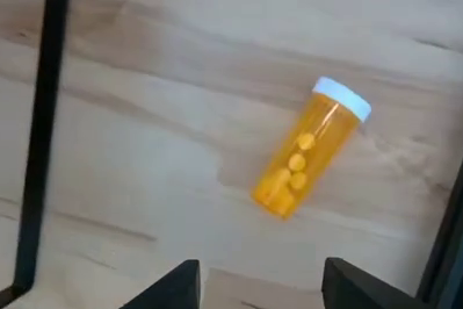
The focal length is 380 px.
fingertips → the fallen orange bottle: 7.9 centimeters
